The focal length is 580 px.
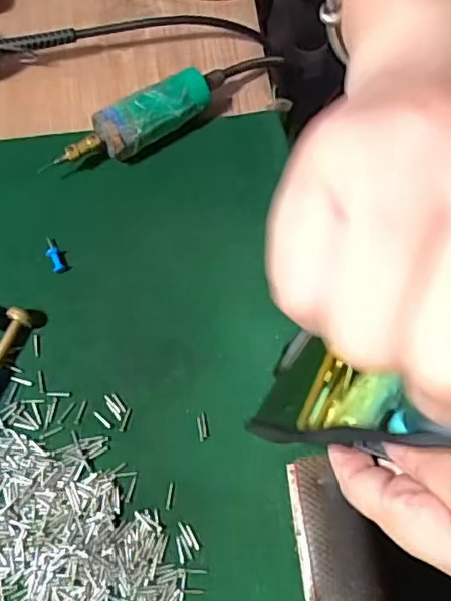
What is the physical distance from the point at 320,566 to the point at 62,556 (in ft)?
0.386

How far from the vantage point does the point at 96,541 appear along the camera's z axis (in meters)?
0.264

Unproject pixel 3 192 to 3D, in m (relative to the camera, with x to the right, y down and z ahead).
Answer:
(-0.131, -0.063, 0.331)

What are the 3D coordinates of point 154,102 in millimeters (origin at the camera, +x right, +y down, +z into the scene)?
(-41, -108, 322)

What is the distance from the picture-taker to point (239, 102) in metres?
0.358

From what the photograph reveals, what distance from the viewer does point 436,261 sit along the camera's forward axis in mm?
106

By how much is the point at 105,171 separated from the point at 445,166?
25.7 cm

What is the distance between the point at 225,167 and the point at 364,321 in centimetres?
24.9

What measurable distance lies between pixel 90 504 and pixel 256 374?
10.3cm

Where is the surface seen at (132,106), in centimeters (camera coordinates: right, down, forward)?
(-5.3, -10.6, 31.9)

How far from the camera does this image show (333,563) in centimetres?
26.5

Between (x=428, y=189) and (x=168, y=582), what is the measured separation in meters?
0.222

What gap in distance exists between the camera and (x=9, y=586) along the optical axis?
256 mm

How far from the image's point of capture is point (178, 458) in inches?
11.08

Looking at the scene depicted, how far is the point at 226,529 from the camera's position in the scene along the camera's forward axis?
0.889 feet

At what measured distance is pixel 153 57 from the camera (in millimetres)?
372

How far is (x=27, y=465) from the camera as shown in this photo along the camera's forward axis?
27.5cm

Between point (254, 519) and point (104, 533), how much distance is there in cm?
7.0
